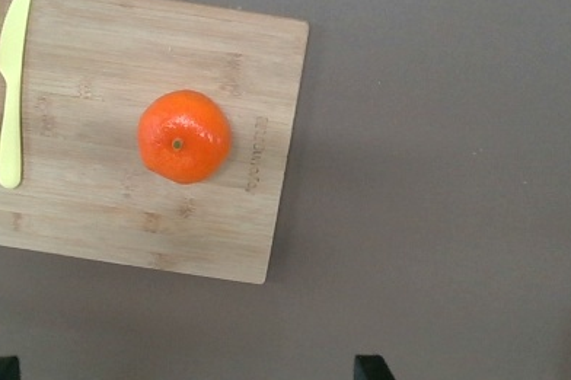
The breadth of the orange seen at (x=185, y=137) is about 7.2 centimetres.
